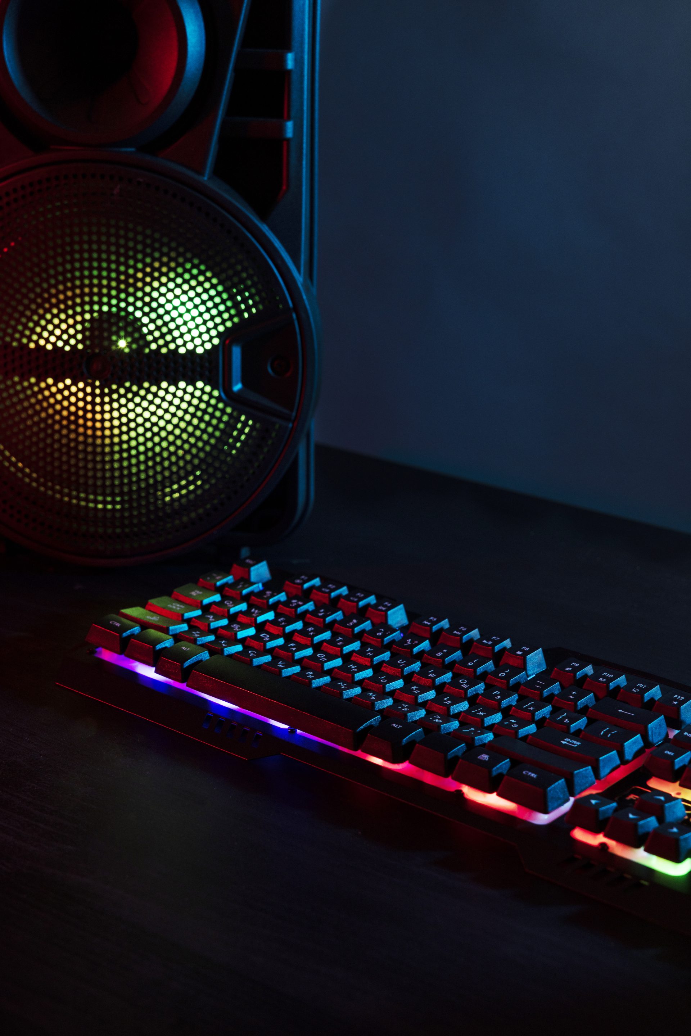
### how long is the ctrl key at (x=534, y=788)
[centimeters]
close to 3.1 cm

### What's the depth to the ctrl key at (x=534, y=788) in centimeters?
70.5 cm, roughly.

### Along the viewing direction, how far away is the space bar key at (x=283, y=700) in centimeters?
Maybe 79.8 cm.

